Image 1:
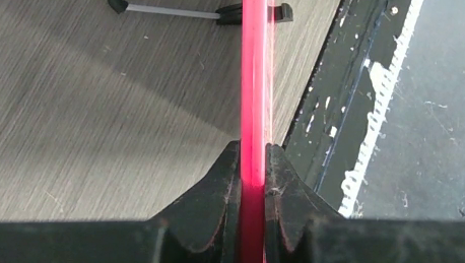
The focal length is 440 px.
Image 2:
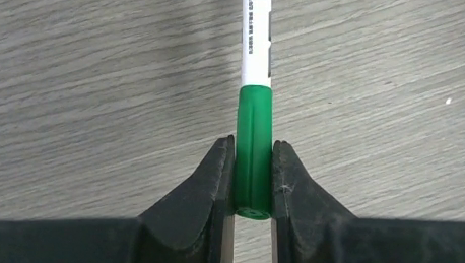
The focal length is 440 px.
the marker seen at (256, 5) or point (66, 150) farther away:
Point (66, 150)
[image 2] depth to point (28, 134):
8 inches
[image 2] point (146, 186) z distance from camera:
8 inches
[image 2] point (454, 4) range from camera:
7 inches
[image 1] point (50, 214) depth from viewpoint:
13 inches
